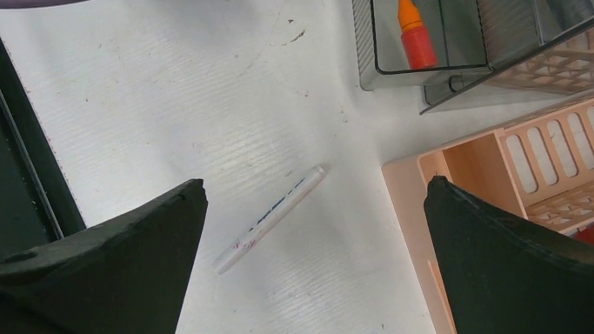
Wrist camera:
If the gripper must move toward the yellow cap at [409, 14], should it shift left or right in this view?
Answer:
right
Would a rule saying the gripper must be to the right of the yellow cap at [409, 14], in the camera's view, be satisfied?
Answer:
no
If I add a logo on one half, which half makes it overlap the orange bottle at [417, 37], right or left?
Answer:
right
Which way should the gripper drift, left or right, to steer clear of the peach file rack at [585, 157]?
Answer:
left
